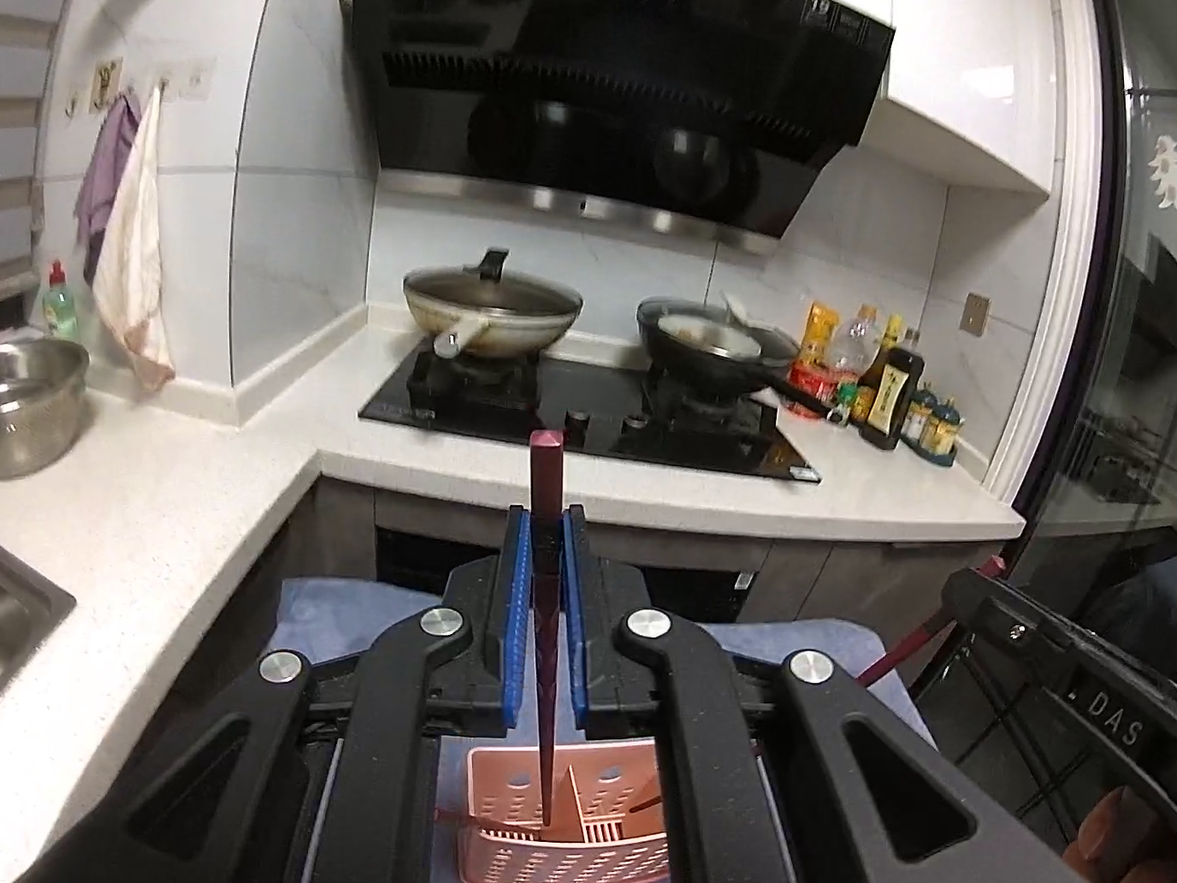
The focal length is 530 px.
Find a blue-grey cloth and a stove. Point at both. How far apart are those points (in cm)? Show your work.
Blue-grey cloth: at (328, 620), depth ≈ 45.7 cm
Stove: at (608, 411), depth ≈ 94.1 cm
Difference across the image ≈ 38.0 cm
Depth difference = 94.1 − 45.7 = 48.4 cm
Straight-line distance = √(difference across the image² + depth difference²) = √(38.0² + 48.4²) = 61.5 cm
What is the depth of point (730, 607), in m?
0.777
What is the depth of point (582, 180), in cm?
101.2
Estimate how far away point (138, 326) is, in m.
0.544
